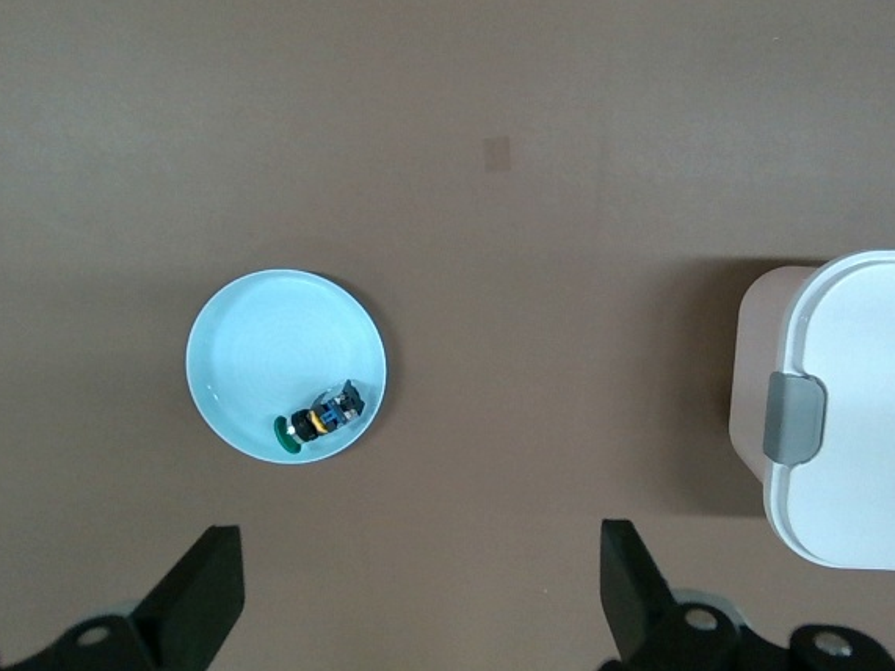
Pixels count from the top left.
<question>Gripper needs to go left or right to reach the box located at (867,409)?</question>
<answer>Right.</answer>
<question>How far should the end effector advance along its axis to be level with the blue plate located at (257,353)? A rough figure will do.</question>
<answer>40 cm.</answer>
<question>Which side would I find the blue plate located at (257,353) on relative to my fingers, left or right?</question>
<answer>Left.</answer>
<question>What distance is the box located at (867,409) from the camera at? A rough figure will do.</question>
<answer>43 cm.</answer>
